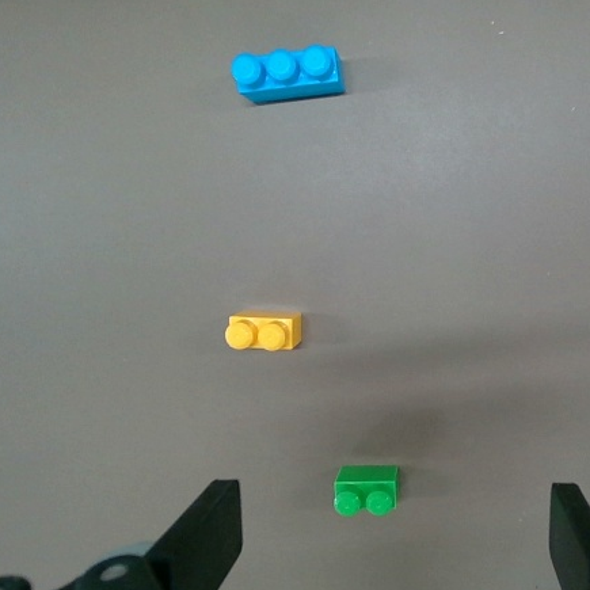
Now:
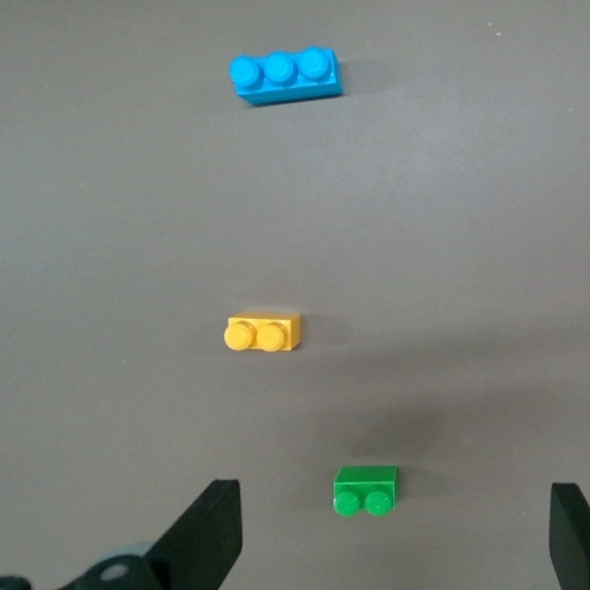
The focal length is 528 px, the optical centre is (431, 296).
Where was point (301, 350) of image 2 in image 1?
[302, 349]
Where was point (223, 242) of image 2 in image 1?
[224, 240]
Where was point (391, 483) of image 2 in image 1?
[392, 483]
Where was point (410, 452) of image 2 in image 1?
[411, 452]
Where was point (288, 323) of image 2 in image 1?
[289, 322]
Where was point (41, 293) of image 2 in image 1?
[41, 291]
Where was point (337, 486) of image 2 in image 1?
[337, 485]
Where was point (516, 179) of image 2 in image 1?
[518, 179]
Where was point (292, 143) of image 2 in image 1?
[294, 141]
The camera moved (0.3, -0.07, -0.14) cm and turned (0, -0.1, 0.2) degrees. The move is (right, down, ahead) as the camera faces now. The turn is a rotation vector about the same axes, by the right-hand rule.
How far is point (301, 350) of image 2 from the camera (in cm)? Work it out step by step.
In image 1: (302, 349)
Lens distortion: small
With the camera's turn undone = (302, 349) rotated by (0, 0.1, -0.2) degrees = (303, 349)
Disparity in x = 303 - 301 = 2 px, too small to triangulate
Depth by eye ~ 55.7 cm
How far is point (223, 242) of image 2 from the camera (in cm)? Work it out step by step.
In image 1: (224, 240)
Lens distortion: small
With the camera's turn undone = (224, 240) rotated by (0, 0.1, -0.2) degrees = (225, 241)
Disparity in x = 225 - 223 = 2 px, too small to triangulate
Depth by eye ~ 54.0 cm
